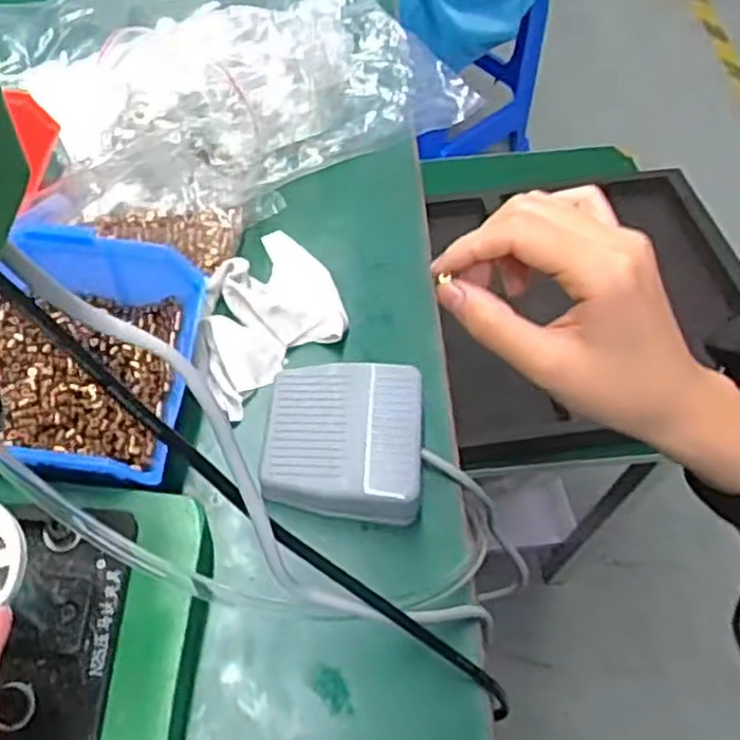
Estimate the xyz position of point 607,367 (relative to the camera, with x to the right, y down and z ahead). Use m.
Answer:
(0.089, -0.002, 0.305)

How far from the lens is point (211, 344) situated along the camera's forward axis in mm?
424

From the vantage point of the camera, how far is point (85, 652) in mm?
293

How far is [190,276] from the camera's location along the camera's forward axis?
0.39 m

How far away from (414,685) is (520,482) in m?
0.70

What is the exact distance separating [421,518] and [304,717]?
0.362 ft

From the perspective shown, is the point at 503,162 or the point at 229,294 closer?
the point at 229,294

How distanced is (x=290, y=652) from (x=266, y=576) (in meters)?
0.04

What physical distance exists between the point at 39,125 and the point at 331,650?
1.194 ft

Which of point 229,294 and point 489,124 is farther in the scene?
point 489,124

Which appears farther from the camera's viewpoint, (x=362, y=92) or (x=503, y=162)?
(x=503, y=162)

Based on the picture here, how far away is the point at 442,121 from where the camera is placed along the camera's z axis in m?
0.57

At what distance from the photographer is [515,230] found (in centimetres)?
30.0

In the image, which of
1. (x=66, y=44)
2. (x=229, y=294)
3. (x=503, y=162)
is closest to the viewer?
(x=229, y=294)

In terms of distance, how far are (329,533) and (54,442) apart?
0.482ft

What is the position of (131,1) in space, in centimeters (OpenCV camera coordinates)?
(-20.0, -31.0, 59.2)

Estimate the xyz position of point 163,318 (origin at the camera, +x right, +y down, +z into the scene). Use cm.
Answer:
(-11.9, -2.9, 41.5)

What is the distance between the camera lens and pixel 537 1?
4.421 feet

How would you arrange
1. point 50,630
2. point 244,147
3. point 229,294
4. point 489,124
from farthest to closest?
point 489,124
point 244,147
point 229,294
point 50,630

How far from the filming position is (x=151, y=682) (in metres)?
0.30

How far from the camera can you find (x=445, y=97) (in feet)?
1.92

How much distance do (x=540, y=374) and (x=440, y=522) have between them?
4.71 inches

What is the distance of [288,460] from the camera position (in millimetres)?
386
